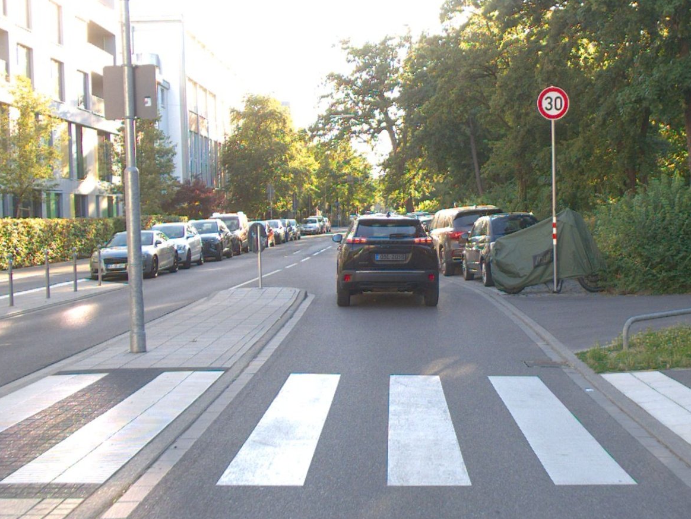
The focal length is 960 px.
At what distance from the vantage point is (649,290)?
16934mm

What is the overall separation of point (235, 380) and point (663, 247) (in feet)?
33.1

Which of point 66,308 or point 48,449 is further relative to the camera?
point 66,308

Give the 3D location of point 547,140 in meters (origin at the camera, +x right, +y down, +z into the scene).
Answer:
(6.52, -3.67, 30.40)

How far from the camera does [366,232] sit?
1600 centimetres

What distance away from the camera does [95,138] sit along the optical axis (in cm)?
5780

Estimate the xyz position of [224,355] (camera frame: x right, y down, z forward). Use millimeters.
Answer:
(-1336, 1013, 10918)

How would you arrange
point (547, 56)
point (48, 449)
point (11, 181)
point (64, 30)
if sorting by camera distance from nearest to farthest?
1. point (48, 449)
2. point (547, 56)
3. point (11, 181)
4. point (64, 30)

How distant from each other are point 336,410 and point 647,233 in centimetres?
1093

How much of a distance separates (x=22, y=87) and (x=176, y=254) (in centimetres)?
1338

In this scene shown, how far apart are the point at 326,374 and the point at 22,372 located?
332 cm

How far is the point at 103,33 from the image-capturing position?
6069cm

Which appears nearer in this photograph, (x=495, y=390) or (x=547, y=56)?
(x=495, y=390)

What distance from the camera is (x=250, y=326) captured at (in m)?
13.8

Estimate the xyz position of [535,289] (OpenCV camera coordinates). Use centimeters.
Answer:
(378, 58, 1882)

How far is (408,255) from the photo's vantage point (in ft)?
51.9

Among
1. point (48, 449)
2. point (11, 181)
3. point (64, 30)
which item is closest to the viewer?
point (48, 449)

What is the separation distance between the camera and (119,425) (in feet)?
24.3

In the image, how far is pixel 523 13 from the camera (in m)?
27.8

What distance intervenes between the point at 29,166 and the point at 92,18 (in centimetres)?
2079

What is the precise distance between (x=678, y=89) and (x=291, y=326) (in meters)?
9.27

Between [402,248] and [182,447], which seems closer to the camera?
[182,447]

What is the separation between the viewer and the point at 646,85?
17.6 m
